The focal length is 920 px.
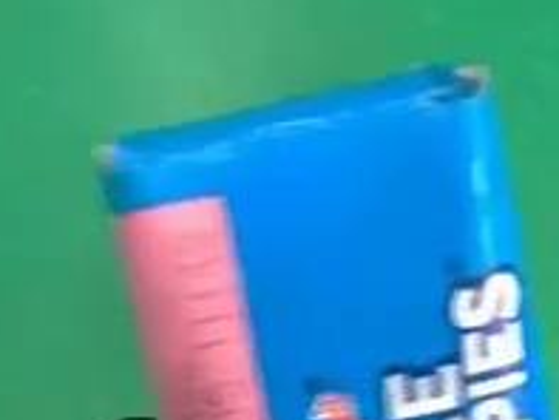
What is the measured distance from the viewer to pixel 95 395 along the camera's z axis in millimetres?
212

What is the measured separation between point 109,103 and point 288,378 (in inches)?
5.49

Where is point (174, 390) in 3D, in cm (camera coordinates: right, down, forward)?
(-1.0, 1.8, 9.0)

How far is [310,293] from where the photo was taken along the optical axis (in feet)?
0.287

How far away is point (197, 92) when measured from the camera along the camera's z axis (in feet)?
0.703

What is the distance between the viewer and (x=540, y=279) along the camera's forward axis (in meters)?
0.210

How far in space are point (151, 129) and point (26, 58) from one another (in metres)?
0.032

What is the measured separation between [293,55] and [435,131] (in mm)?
131

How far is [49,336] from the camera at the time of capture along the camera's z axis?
0.699ft

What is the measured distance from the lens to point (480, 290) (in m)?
0.087

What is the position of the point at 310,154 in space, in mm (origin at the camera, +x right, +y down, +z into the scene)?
(3, -5, 88)

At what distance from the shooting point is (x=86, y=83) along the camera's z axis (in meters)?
0.215

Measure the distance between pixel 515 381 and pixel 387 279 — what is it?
16 mm

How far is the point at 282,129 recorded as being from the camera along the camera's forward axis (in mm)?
88

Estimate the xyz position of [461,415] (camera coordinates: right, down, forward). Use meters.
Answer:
(0.017, 0.020, 0.086)

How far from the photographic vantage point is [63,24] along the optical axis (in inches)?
8.51
